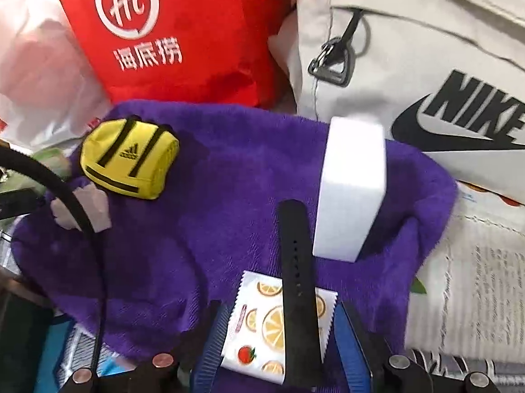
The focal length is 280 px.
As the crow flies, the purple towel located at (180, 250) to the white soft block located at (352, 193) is five inches.
